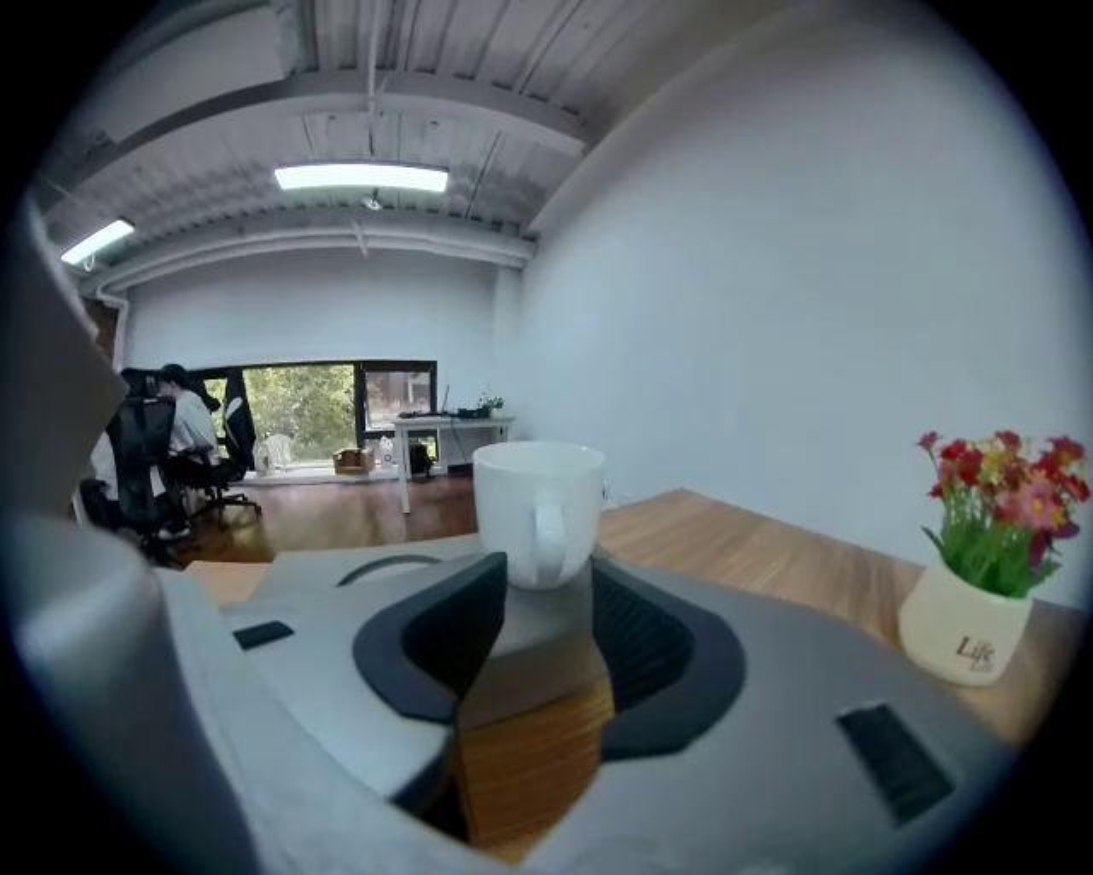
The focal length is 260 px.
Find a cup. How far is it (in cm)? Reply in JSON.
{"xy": [537, 491], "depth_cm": 12.5}
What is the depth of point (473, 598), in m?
0.073
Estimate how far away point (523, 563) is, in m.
0.128
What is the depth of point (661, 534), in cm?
33.1
